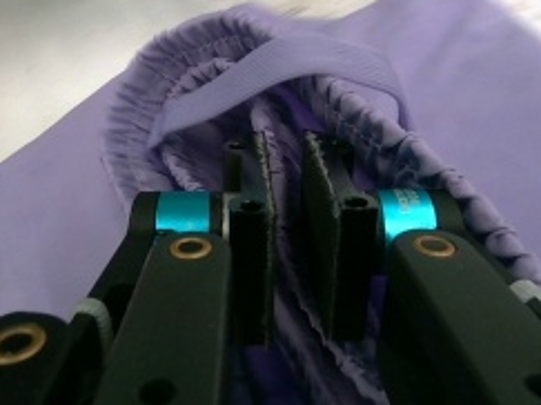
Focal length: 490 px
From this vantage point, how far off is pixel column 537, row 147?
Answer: 163 mm
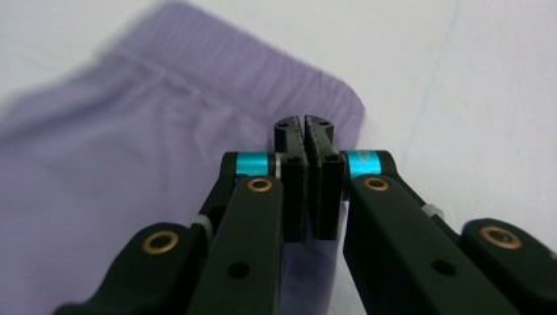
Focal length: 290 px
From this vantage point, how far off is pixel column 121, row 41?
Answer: 187 mm
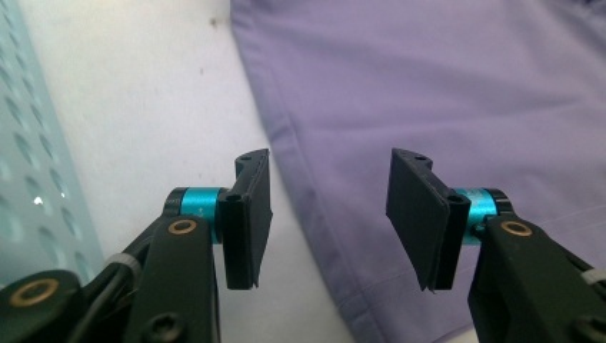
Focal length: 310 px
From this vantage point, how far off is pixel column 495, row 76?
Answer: 175 mm
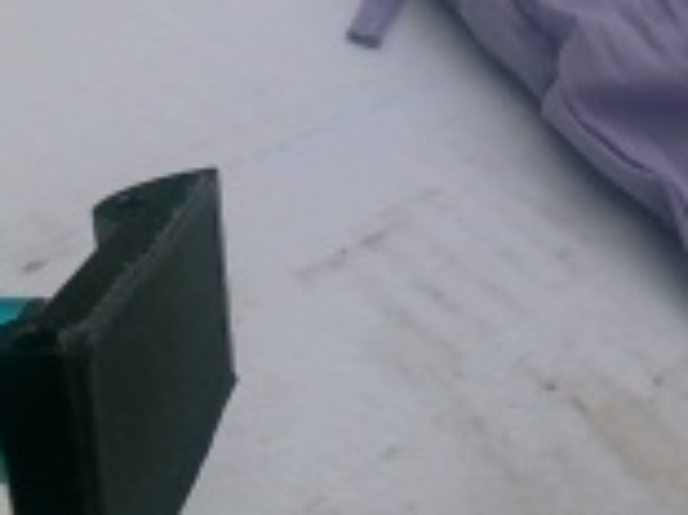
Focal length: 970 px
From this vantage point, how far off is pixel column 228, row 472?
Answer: 182 mm
